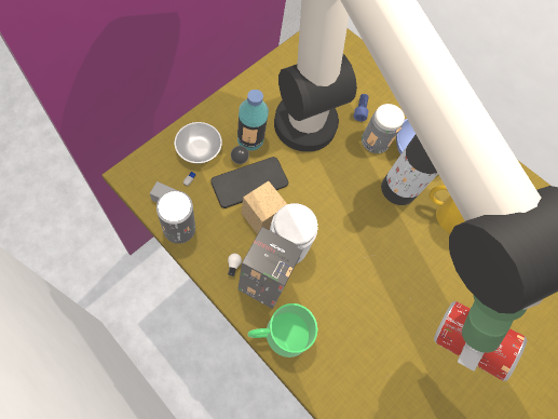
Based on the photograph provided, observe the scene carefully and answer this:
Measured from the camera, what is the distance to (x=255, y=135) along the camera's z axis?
3.274 feet

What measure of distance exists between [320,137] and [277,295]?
38.3cm

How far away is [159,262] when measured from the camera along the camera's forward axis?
188.6cm

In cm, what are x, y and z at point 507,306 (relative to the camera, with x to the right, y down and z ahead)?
(24.3, 10.2, 55.4)

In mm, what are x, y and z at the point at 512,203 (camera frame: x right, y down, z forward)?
(251, -8, 552)

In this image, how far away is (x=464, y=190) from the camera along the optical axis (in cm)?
57.8

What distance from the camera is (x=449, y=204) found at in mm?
987

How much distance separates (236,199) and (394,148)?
0.375 metres

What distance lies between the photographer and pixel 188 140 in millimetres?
1042

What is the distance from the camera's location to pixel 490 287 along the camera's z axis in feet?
1.864

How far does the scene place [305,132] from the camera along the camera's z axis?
1.046 m

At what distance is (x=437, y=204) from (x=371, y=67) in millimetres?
379

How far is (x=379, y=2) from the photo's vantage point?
2.039 ft

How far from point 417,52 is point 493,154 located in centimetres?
15.3

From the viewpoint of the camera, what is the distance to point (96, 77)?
0.975 m

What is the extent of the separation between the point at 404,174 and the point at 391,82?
13.41 inches

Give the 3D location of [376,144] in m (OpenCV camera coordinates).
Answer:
(0.205, -0.141, 1.048)

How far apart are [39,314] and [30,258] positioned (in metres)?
1.181
